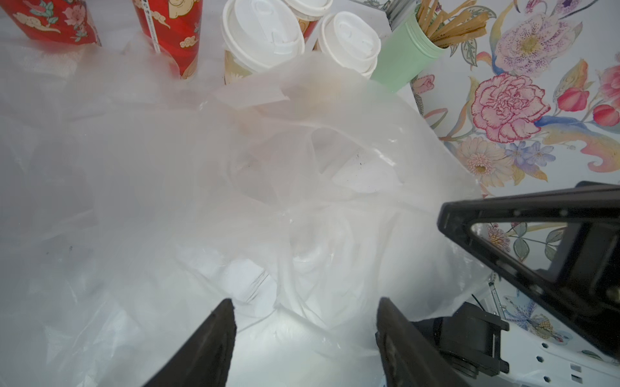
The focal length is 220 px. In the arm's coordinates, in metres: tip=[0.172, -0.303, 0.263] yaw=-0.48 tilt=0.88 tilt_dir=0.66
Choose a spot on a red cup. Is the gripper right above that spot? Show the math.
Red cup: pixel (171, 26)
Where the gripper would land: (228, 277)
Error right in the picture ≈ -0.103 m
Error up in the picture ≈ 0.265 m
Picture right, in the arm's axes = (cos(yaw), sin(yaw)) = (cos(-0.48), sin(-0.48)) = (0.887, -0.462)
Picture up, in the arm's axes = (-sin(yaw), cos(yaw)) = (0.462, 0.887)
Move = error right × picture right + error up × picture up = -0.103 × (0.887, -0.462) + 0.265 × (0.462, 0.887) = (0.031, 0.283) m
Goal = tip + move = (0.172, -0.303) + (0.031, 0.283) = (0.203, -0.020) m
Length of the move = √(0.031² + 0.283²) = 0.285 m
Lined up (within 0.02 m)? 0.285 ≥ 0.02, so no
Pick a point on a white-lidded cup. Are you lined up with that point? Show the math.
White-lidded cup: pixel (349, 41)
Where the gripper would land: (228, 277)
Error right in the picture ≈ 0.094 m
Error up in the picture ≈ 0.264 m
Picture right, in the arm's axes = (cos(yaw), sin(yaw)) = (cos(-0.48), sin(-0.48)) = (0.887, -0.462)
Picture up, in the arm's axes = (-sin(yaw), cos(yaw)) = (0.462, 0.887)
Move = error right × picture right + error up × picture up = 0.094 × (0.887, -0.462) + 0.264 × (0.462, 0.887) = (0.205, 0.191) m
Goal = tip + move = (0.172, -0.303) + (0.205, 0.191) = (0.377, -0.112) m
Length of the move = √(0.205² + 0.191²) = 0.280 m
Lined up (within 0.02 m)? 0.280 ≥ 0.02, so no
